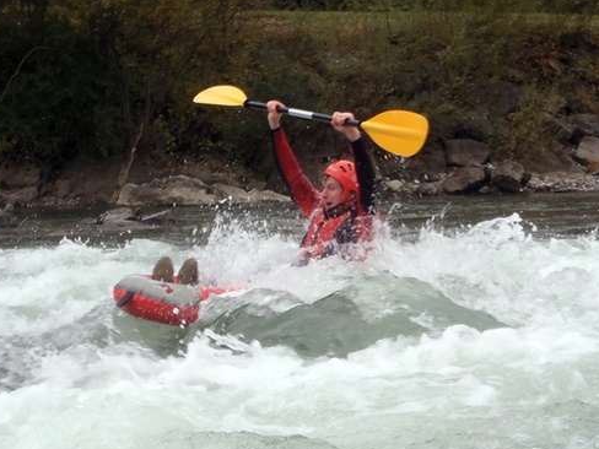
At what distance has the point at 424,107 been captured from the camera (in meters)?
20.3

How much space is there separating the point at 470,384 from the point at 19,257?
577cm

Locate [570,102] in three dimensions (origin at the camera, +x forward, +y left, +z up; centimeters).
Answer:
(2207, -531, 240)

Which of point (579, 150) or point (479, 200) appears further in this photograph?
point (579, 150)

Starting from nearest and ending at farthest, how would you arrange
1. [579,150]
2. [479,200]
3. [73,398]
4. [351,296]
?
[73,398]
[351,296]
[479,200]
[579,150]

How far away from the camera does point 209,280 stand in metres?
7.68

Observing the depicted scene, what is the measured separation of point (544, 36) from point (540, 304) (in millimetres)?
17497

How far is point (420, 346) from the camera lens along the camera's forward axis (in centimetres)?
540

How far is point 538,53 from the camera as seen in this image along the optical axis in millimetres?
23225

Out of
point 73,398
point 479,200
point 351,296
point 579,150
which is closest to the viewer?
point 73,398

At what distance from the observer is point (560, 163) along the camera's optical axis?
20.1 meters

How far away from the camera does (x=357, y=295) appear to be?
6.27 metres

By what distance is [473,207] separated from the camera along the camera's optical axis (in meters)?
15.4

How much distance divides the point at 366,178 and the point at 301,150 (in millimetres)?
13040

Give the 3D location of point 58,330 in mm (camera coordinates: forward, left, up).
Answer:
(6519, 1356, -599)

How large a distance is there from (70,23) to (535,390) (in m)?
15.2

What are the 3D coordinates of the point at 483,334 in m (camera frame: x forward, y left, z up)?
(5.52, -0.90, -0.54)

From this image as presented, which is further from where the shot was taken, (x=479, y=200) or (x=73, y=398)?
(x=479, y=200)

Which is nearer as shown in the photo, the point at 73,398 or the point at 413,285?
the point at 73,398

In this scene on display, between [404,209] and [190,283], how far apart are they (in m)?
8.80

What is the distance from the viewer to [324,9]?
84.5 ft

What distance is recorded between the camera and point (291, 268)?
697 centimetres

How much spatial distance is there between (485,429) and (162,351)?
7.44ft
